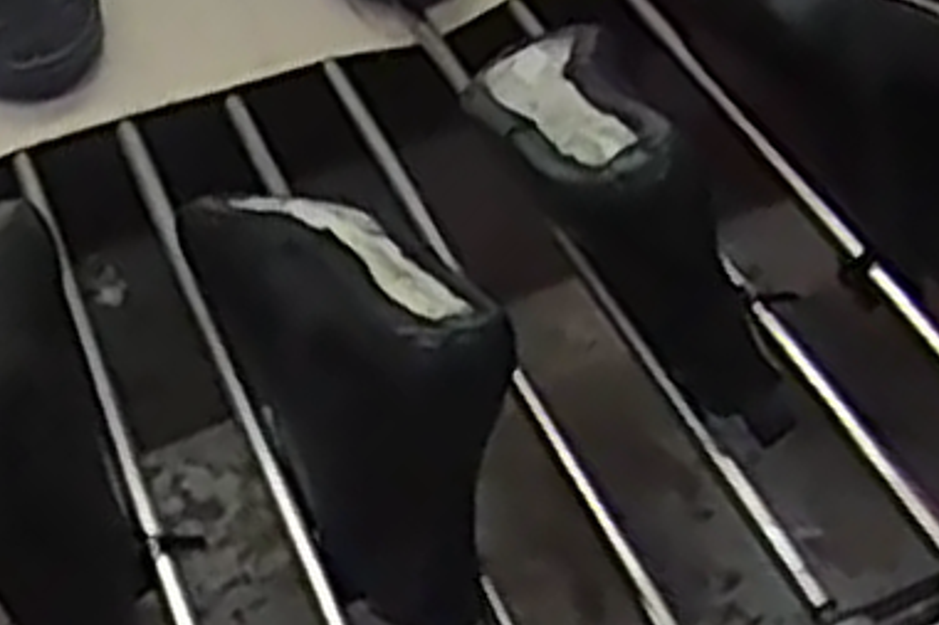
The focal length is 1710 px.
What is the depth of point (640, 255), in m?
0.729
